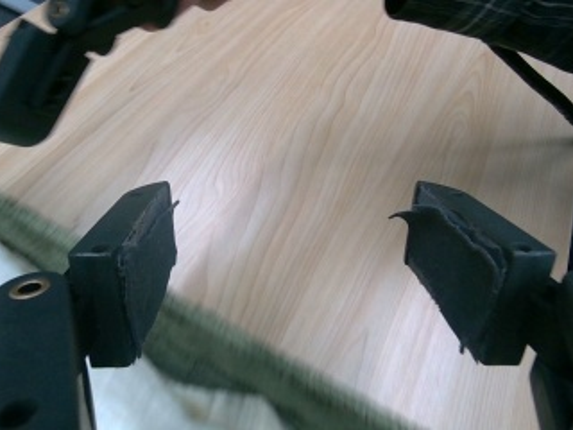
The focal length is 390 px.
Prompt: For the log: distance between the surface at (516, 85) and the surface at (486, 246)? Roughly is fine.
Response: 45 centimetres

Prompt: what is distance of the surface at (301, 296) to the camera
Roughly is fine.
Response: 28 centimetres

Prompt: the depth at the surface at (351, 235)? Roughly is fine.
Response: 32 centimetres

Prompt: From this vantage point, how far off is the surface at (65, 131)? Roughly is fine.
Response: 34 centimetres

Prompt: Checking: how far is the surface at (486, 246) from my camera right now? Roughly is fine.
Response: 8 centimetres

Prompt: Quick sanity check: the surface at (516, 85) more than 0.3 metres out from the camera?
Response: Yes

